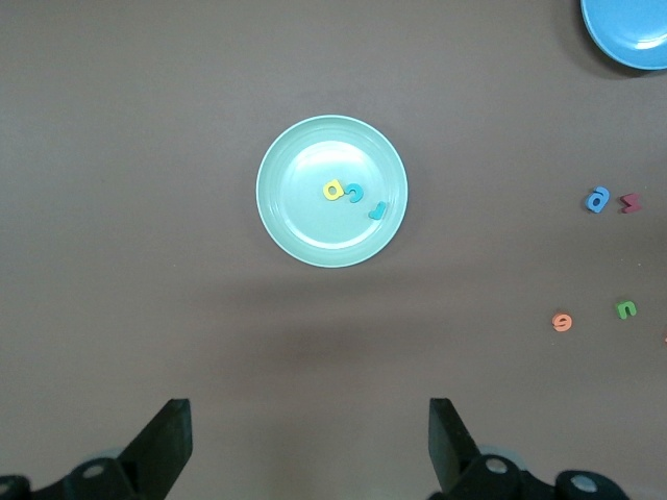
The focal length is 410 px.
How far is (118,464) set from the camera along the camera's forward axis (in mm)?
106

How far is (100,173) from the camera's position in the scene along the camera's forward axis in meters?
0.54

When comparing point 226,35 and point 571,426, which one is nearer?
point 226,35

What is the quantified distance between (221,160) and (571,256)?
20.00 inches

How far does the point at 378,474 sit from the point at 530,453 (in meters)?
0.24

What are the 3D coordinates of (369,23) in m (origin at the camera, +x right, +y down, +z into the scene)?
(0.042, -0.299, 0.518)

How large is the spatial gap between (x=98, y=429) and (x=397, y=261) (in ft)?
1.68

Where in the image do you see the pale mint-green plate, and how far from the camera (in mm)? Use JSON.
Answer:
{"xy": [288, 225], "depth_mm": 547}

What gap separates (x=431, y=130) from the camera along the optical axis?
0.54 m

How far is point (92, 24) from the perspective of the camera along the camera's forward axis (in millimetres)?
513

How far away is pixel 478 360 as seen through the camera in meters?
0.59

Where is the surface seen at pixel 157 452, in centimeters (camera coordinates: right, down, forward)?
(-5.5, 6.1, 12.3)

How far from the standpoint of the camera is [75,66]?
52.1 cm

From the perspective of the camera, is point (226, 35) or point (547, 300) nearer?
point (226, 35)

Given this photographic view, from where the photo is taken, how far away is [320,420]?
606 mm

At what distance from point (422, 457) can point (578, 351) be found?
285 mm

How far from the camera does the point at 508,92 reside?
53.4 centimetres
